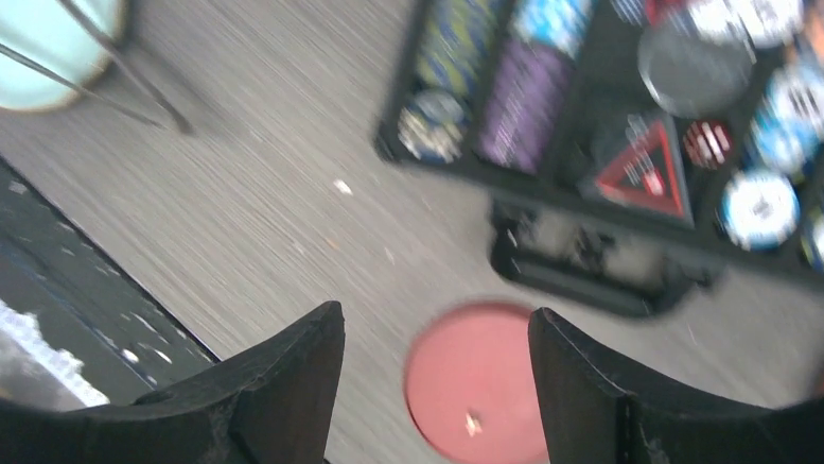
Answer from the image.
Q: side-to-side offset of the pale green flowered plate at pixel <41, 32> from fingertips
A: Around 32.0 cm left.
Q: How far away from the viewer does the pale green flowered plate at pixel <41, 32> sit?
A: Close to 36.7 cm.
